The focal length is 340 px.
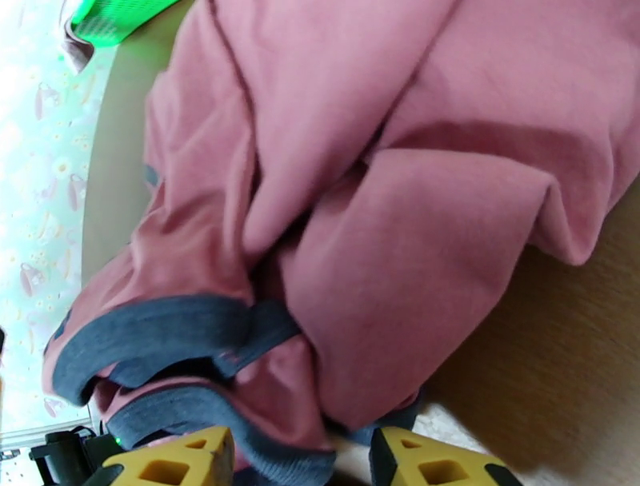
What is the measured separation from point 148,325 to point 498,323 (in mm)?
102

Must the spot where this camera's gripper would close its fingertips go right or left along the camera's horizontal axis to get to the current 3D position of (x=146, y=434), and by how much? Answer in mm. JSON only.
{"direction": "left", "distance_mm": 60}

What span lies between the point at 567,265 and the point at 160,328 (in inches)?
4.60

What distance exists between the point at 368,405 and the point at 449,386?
0.030 meters

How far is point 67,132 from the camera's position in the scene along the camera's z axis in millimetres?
406

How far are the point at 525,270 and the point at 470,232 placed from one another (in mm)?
32

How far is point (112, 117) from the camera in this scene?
32.4 cm

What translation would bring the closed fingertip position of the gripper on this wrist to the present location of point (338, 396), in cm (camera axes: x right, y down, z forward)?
(0.6, -1.1, 0.3)

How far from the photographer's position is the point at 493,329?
0.288 feet

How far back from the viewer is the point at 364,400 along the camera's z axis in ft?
0.292

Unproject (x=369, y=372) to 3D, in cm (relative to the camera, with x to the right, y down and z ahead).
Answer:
(1.6, 2.9, 8.7)

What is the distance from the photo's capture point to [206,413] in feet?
0.310

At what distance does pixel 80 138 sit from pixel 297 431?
1.879ft

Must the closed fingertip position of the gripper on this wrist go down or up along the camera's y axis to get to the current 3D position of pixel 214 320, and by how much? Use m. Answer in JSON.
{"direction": "up", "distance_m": 0.034}

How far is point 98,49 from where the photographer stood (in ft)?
1.256

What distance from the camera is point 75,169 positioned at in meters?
0.441

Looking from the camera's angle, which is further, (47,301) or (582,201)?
(47,301)

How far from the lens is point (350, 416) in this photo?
0.092 metres

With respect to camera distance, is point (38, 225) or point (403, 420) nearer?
point (403, 420)

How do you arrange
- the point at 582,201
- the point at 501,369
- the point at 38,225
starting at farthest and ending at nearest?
the point at 38,225 > the point at 501,369 > the point at 582,201

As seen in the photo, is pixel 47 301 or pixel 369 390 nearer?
pixel 369 390

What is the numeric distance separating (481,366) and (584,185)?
0.062m

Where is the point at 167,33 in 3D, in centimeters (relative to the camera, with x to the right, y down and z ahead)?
(-13.1, -21.5, 22.8)

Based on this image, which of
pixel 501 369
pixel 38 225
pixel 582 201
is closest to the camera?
pixel 582 201

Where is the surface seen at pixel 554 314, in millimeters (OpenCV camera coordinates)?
(69, 14, 75)

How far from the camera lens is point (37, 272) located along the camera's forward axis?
444mm

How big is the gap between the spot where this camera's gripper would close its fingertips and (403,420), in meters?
0.027
